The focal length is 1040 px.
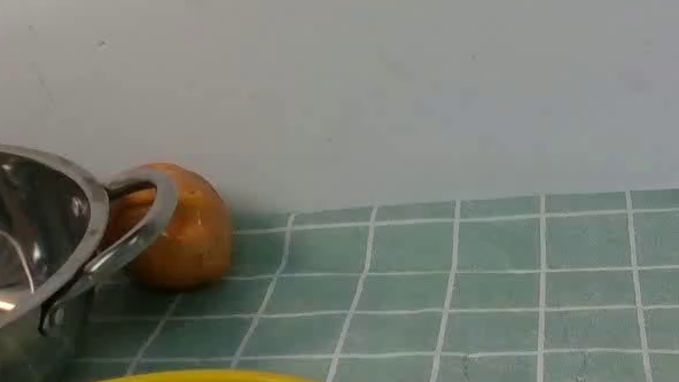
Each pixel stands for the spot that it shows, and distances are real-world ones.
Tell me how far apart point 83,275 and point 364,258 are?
6.76 inches

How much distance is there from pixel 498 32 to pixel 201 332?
0.725 feet

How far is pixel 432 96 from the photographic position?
58.5 cm

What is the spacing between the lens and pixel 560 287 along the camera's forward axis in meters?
0.51

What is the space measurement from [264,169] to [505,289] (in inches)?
6.97

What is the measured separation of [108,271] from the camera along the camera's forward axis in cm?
45.5

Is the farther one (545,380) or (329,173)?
(329,173)

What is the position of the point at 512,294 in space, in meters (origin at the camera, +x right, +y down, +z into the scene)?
(0.086, 0.051, 0.514)

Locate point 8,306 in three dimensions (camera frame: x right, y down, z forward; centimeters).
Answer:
(-17.1, 6.2, 57.2)

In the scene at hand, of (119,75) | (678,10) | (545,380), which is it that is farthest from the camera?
(119,75)

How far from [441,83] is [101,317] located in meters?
0.22

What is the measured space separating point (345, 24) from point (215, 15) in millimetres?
71

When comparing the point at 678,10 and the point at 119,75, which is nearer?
the point at 678,10

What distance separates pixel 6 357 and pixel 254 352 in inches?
4.64

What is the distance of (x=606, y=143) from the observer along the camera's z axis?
57.9 cm

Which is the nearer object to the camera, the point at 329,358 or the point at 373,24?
the point at 329,358

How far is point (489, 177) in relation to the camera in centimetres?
60.2

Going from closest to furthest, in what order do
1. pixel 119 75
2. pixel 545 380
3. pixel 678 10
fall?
pixel 545 380, pixel 678 10, pixel 119 75

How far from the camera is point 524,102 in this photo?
57.7 centimetres

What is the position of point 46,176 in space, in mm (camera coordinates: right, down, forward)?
(-147, -6, 557)

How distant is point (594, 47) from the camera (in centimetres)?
55.5

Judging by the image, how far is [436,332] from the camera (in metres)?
0.49

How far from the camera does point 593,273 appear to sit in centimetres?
51.8
